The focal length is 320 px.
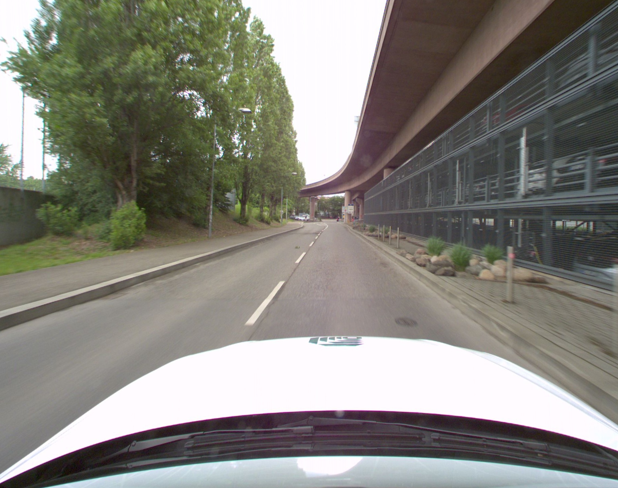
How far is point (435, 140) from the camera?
57.9ft

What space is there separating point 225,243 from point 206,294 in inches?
394

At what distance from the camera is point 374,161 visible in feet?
172

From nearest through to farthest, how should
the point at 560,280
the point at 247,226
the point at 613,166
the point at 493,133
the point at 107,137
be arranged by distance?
the point at 613,166 → the point at 560,280 → the point at 493,133 → the point at 107,137 → the point at 247,226

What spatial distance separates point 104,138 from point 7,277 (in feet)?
21.3

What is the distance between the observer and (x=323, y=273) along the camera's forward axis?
8.73 meters

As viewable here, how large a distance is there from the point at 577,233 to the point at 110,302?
9782 millimetres

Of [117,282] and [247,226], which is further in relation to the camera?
[247,226]

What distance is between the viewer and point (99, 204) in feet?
61.5

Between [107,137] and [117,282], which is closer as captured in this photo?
[117,282]

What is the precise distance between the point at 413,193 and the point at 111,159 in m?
18.3

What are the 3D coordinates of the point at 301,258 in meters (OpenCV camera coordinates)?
(-0.22, 0.49, 11.84)

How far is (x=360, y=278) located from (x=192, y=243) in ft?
37.5

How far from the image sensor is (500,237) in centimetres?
1068

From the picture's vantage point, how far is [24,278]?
24.8ft

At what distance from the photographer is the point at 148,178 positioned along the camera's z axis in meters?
18.3

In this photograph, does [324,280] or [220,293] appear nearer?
[220,293]

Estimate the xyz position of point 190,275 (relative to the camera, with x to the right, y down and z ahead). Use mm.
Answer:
(-3010, 788, 8727)

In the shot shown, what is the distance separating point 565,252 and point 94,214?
22187 mm

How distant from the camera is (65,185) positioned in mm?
19901

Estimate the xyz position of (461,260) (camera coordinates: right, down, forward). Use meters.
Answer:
(4.14, 0.42, 8.55)

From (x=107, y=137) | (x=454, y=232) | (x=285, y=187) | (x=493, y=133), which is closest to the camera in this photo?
(x=493, y=133)

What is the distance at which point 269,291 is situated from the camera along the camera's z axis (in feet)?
22.1
